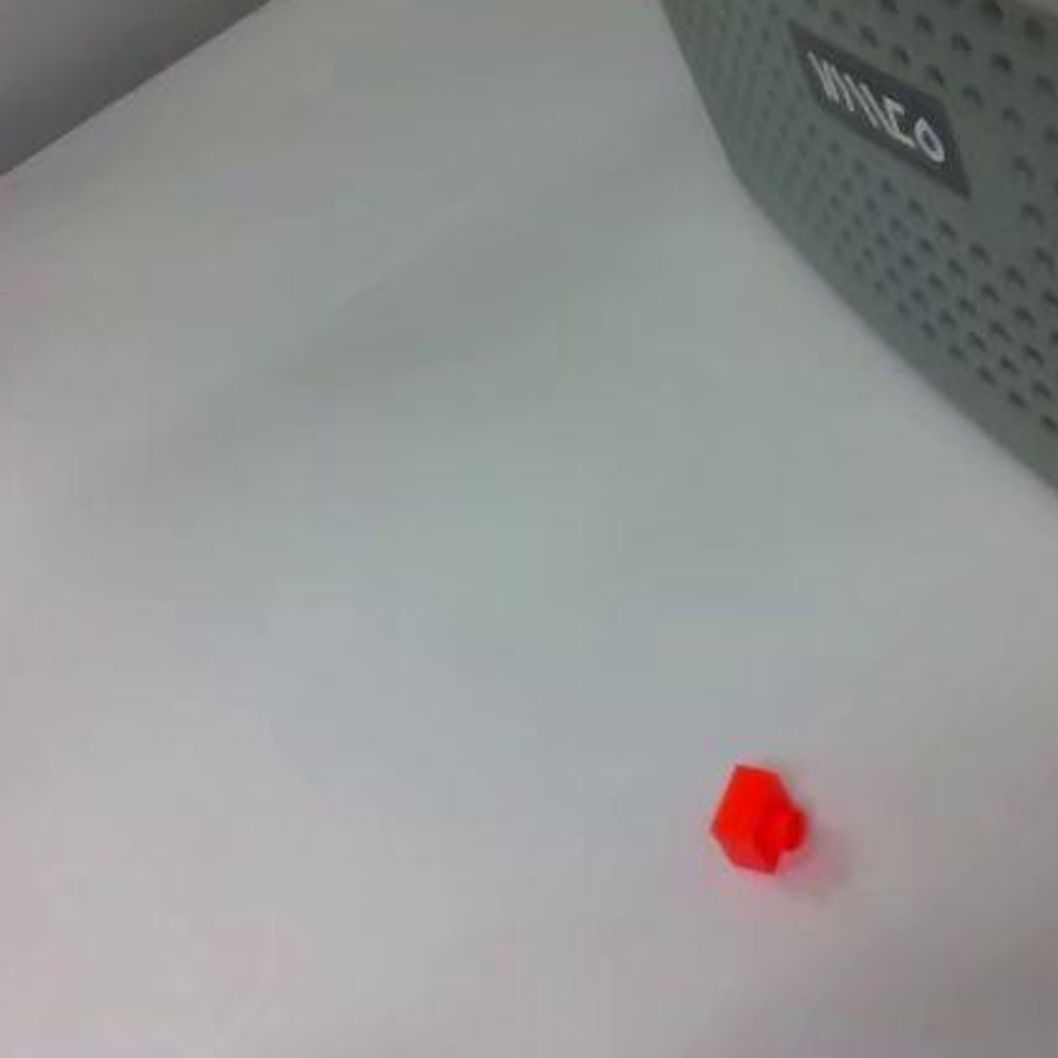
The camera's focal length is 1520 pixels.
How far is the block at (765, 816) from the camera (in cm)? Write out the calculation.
Real size ≈ 1.9 cm
Edges: (745, 867), (780, 780)
Apparent size = √((780 - 745)² + (867 - 780)²) = 94 px
Distance = focal length · real size / apparent size = 1520 · 1.9 / 94 = 30.7 cm
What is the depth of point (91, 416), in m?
0.533
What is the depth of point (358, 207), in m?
0.547
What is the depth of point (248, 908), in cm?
36.3
